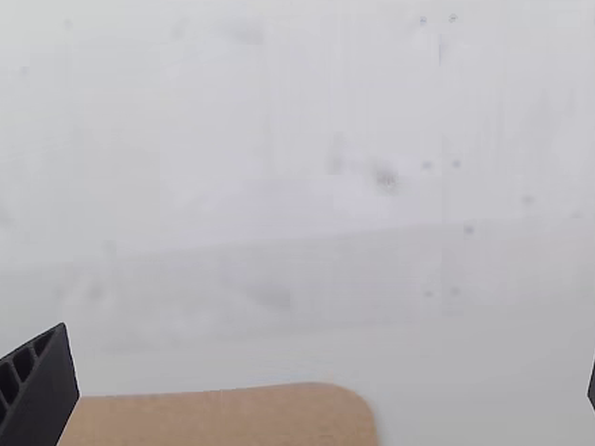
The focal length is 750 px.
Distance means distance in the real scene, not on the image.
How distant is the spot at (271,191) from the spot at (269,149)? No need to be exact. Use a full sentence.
The distance from the spot at (269,149) to the spot at (271,191) is 4 centimeters.
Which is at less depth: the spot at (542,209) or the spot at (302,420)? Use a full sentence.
Of the spot at (542,209) and the spot at (302,420), the lower depth value goes to the spot at (302,420).
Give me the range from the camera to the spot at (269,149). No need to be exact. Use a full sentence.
From where the picture was taken, the spot at (269,149) is about 71 centimeters away.
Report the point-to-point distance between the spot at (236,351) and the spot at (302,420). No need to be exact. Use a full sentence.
distance from the spot at (236,351) to the spot at (302,420) is roughly 9 centimeters
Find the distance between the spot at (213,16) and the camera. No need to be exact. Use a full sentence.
The range from the camera to the spot at (213,16) is 64 centimeters.
